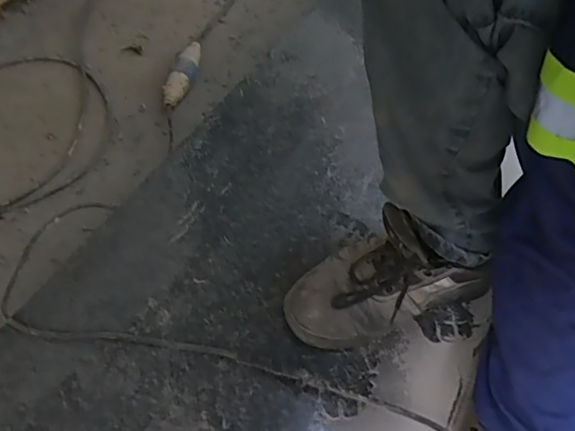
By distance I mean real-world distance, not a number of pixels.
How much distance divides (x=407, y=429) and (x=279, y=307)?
0.639 ft

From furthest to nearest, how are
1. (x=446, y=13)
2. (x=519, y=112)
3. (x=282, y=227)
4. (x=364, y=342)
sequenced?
(x=282, y=227)
(x=364, y=342)
(x=519, y=112)
(x=446, y=13)

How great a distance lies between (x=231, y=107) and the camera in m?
0.776

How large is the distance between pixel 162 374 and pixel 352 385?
21.4 cm

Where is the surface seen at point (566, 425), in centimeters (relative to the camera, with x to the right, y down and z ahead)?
(19.2, 14.5, 34.8)

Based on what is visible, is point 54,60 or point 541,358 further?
point 54,60

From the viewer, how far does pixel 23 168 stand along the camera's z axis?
83.1 centimetres

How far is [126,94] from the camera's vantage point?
0.958 m

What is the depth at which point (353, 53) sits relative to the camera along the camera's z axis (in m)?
0.897

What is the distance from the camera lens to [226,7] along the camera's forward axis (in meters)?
1.175

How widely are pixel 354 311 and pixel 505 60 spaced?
1.055 feet

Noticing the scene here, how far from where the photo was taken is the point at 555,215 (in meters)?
0.321

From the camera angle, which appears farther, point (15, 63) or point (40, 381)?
point (15, 63)

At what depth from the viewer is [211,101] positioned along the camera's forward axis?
1007 mm

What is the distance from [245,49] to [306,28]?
0.254 m

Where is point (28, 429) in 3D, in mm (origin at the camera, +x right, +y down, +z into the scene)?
(-274, 227, 502)

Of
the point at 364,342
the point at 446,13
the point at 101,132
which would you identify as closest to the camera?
the point at 446,13

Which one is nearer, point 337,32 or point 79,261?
point 79,261

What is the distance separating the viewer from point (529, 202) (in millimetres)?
326

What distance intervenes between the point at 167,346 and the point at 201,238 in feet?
0.499

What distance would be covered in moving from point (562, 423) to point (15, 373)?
20.71 inches

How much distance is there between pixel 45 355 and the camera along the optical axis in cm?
54.2

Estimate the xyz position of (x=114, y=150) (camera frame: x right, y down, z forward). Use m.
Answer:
(-0.327, -0.123, 0.907)
